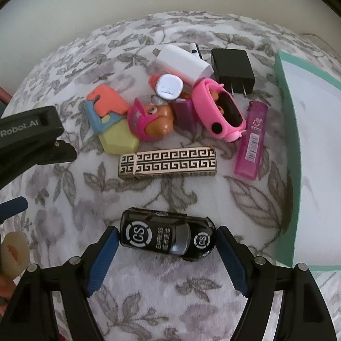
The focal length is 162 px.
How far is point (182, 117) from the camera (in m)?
0.123
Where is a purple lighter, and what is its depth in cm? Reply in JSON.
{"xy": [252, 141], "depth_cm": 11.8}
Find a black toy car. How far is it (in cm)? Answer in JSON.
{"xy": [167, 234], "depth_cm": 10.1}
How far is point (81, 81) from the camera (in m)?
0.196
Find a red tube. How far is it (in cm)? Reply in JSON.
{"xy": [167, 85], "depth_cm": 10.7}
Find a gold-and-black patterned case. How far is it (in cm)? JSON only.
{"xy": [167, 162], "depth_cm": 12.5}
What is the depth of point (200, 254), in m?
0.102
